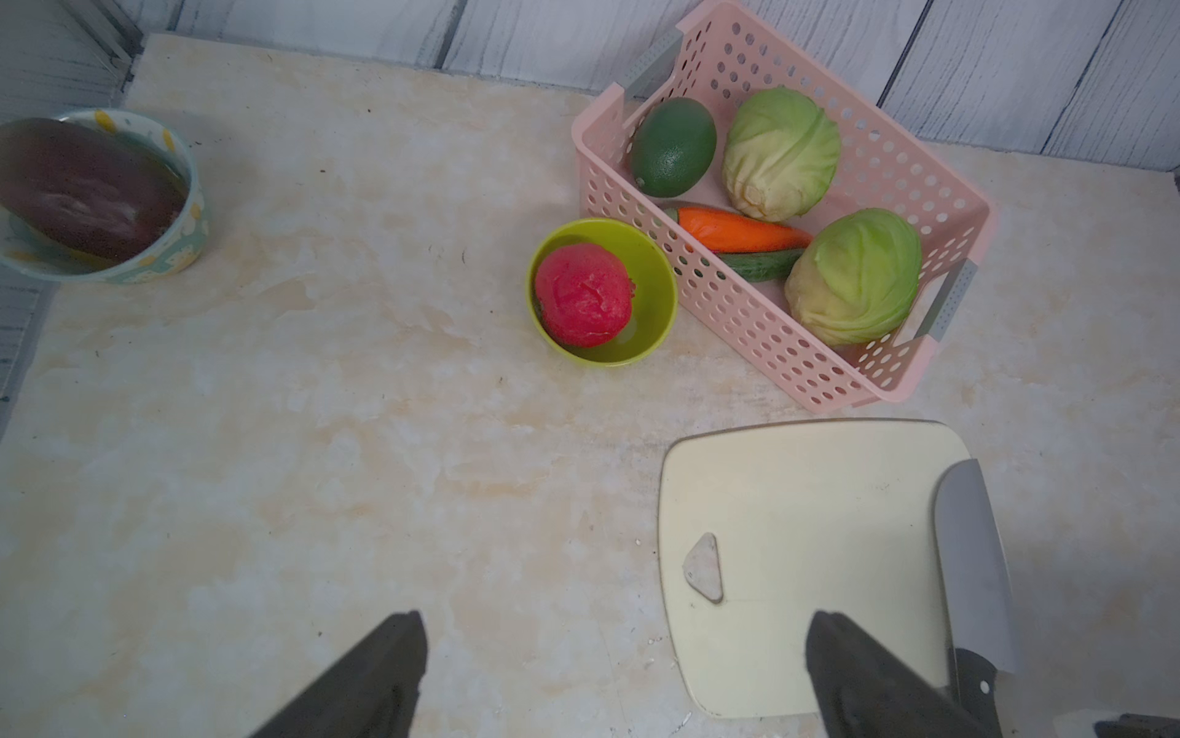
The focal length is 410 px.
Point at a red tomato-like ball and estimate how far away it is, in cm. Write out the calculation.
Position in the image: (584, 285)
Opposite edges: (540, 305), (632, 283)
Apparent size = √((632 − 540)² + (305 − 283)²) = 95 px
Actual size ≈ 6.6 cm
Distance = focal length × actual size ÷ apparent size = 410 × 6.6 ÷ 95 = 28.5 cm
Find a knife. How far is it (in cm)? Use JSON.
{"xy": [973, 564], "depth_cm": 33.4}
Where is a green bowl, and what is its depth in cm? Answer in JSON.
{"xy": [653, 303], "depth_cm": 32.0}
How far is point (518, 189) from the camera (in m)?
0.366
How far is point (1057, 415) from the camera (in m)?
0.385
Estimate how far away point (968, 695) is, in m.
0.294
